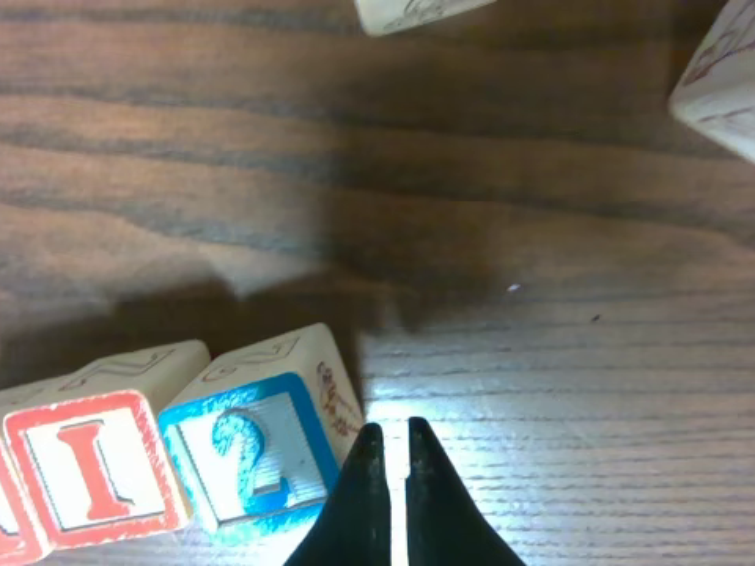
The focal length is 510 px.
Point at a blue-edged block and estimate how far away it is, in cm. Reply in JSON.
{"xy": [247, 442], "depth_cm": 9.2}
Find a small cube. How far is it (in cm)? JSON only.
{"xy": [104, 488], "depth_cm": 9.7}
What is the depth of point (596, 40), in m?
0.10
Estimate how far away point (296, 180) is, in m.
0.11
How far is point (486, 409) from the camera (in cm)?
12.0
